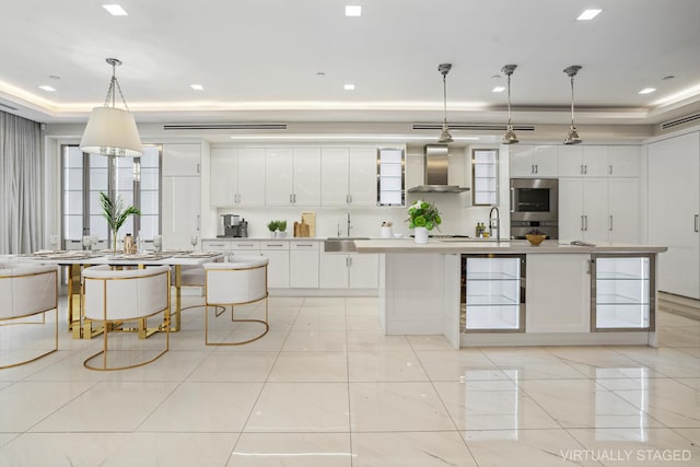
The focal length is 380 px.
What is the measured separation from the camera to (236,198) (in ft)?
20.2

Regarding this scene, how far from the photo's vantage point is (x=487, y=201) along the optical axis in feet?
20.2

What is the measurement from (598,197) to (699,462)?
502 cm

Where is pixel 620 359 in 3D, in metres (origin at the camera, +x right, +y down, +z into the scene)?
(2.26, 1.05, 3.19)

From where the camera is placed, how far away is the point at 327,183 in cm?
614

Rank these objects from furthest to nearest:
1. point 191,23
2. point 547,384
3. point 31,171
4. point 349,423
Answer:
point 31,171, point 191,23, point 547,384, point 349,423

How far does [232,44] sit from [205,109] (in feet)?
6.75

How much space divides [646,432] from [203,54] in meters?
4.53

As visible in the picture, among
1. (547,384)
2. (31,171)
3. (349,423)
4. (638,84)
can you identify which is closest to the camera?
(349,423)

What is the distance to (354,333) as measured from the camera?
12.9 ft

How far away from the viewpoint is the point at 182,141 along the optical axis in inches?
229

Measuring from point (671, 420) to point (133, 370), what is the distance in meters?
3.55

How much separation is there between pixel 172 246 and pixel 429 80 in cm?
436

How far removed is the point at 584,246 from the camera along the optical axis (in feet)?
11.3

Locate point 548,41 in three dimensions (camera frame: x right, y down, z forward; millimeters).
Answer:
(1831, -1776, 3521)

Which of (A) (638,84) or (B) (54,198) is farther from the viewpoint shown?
(B) (54,198)

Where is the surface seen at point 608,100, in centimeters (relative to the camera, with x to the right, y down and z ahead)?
(349, -180, 514)

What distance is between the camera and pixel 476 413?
2.25 metres

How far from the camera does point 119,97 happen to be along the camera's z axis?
16.5 ft

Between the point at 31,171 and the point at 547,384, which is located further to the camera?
the point at 31,171

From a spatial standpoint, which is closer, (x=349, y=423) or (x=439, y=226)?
(x=349, y=423)

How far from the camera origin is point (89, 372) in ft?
9.35

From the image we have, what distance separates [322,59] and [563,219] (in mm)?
4444
